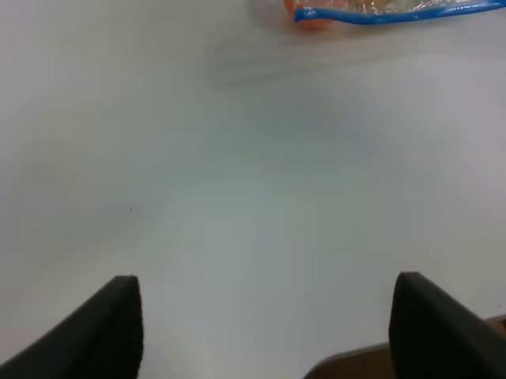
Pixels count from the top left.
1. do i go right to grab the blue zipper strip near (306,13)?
yes
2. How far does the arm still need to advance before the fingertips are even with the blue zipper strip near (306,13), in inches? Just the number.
17.1
